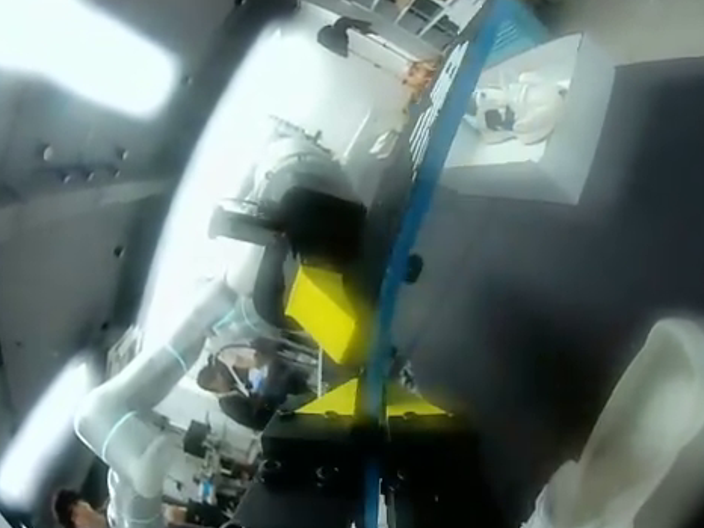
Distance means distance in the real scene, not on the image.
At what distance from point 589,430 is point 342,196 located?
13.07 inches

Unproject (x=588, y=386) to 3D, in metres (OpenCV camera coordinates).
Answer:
(0.249, 0.133, 0.252)

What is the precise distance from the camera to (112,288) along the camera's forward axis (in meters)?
3.96

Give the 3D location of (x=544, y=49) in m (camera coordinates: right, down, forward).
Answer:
(0.342, -0.397, 0.403)

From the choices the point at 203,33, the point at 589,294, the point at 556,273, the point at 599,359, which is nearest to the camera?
the point at 599,359

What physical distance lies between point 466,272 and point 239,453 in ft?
17.48

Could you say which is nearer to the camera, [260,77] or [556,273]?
[556,273]

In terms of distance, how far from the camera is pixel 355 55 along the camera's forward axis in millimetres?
4004

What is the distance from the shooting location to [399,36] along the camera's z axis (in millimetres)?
3956

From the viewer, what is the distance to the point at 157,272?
13.612 feet

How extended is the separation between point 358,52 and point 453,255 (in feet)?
15.13

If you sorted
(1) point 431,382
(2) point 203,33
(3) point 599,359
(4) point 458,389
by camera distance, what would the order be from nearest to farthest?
(3) point 599,359, (4) point 458,389, (1) point 431,382, (2) point 203,33

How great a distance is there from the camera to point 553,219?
1.310 feet

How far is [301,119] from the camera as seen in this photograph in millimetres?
4130

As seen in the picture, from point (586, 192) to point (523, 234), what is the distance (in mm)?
130

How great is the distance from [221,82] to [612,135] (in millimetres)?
4693

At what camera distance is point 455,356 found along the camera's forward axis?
48.9 centimetres

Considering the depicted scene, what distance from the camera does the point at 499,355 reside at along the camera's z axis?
1.315ft

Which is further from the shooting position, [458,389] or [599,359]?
[458,389]

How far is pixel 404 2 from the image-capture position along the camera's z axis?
3106 millimetres

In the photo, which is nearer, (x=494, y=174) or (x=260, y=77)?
(x=494, y=174)

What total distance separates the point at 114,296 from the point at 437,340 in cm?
528.2

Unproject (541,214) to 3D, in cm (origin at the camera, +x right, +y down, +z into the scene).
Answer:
(29.1, -7.7, 42.7)
